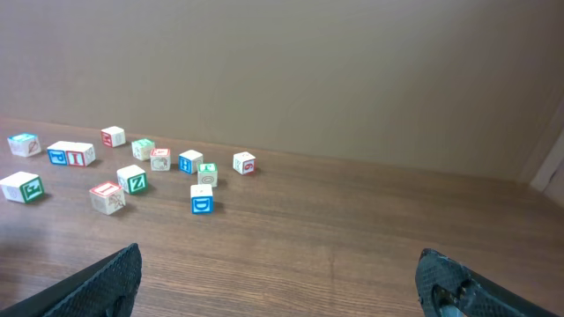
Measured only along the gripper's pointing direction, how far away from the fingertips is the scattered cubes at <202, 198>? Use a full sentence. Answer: The axial distance from the jaws to the scattered cubes at <202, 198> is 26.5 cm.
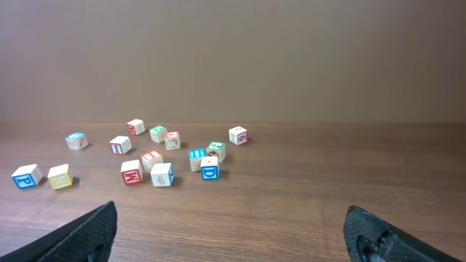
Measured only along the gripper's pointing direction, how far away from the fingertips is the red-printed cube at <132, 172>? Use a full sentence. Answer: The axial distance from the jaws to the red-printed cube at <132, 172> is 27.7 cm.
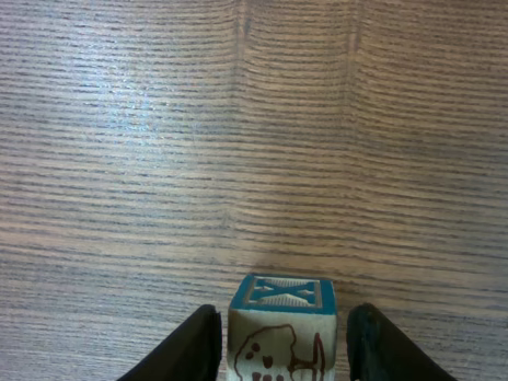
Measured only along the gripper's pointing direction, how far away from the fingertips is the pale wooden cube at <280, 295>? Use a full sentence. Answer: The axial distance from the jaws to the pale wooden cube at <280, 295> is 1.0 cm.
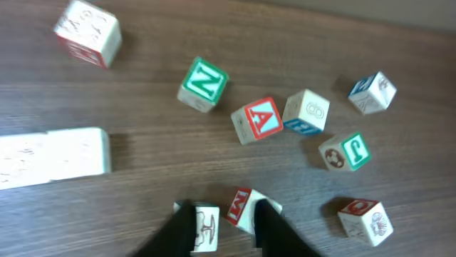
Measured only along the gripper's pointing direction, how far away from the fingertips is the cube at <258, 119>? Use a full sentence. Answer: The axial distance from the jaws to the cube at <258, 119> is 10.2 cm.
